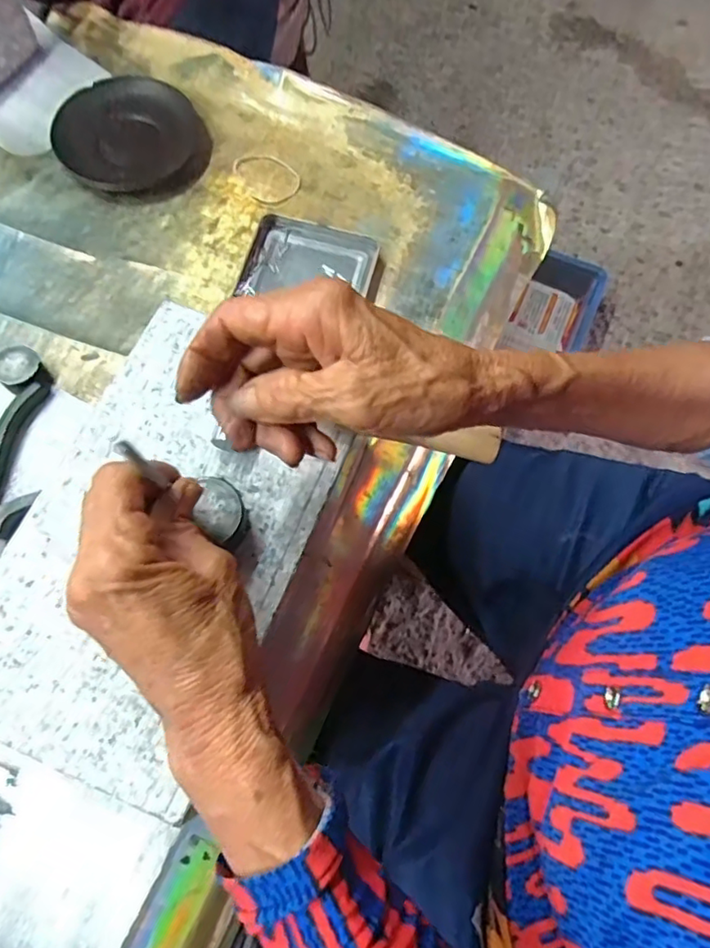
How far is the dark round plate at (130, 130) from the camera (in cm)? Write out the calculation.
Opposite edges: (49, 137), (210, 138)
Physical size: about 13.3 cm
Size in the image = sqrt((210 - 49)^2 + (138 - 137)^2) = 161 px
Focal length: about 590 px
Depth = focal length * physical size / size in the image = 590 * 13.3 / 161 = 48.7 cm
